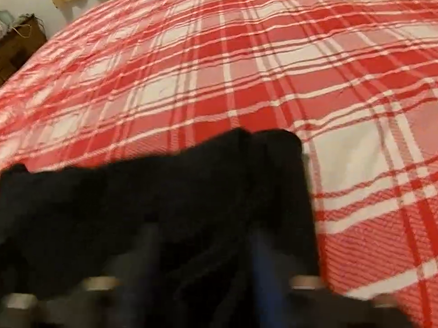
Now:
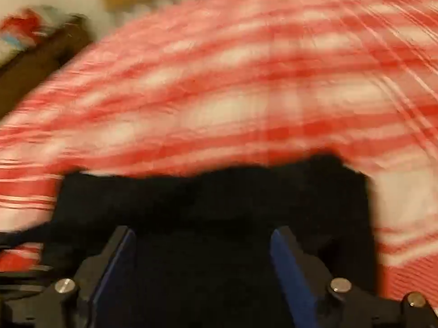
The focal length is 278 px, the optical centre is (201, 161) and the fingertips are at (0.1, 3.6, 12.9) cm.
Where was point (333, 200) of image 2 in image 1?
[262, 168]
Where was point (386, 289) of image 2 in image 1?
[331, 259]
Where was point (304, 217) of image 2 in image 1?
[233, 192]
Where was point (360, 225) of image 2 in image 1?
[297, 194]
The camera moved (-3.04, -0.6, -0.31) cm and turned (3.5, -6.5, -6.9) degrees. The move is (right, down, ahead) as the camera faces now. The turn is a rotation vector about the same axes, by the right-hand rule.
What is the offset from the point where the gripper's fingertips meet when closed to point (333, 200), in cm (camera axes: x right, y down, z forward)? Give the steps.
Same point in image 1: (262, 168)
Lens distortion: too large to triangulate
Depth ≈ 17.2 cm
Right of the camera ≈ 9.0 cm
Down from the camera ≈ 2.7 cm
From the fingertips = (right, down, depth) − fingertips = (9.0, 2.7, 17.2) − (0.1, 3.6, 12.9) = (8.9, -0.9, 4.3) cm
Would closing now pinch that exact spot? no
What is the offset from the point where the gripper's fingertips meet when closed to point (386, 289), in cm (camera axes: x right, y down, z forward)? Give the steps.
Same point in image 1: (331, 259)
Lens distortion: too large to triangulate
Depth ≈ 12.0 cm
Right of the camera ≈ 10.6 cm
Down from the camera ≈ 7.3 cm
From the fingertips = (right, down, depth) − fingertips = (10.6, 7.3, 12.0) − (0.1, 3.6, 12.9) = (10.5, 3.7, -0.9) cm
Would closing now pinch that exact spot? no
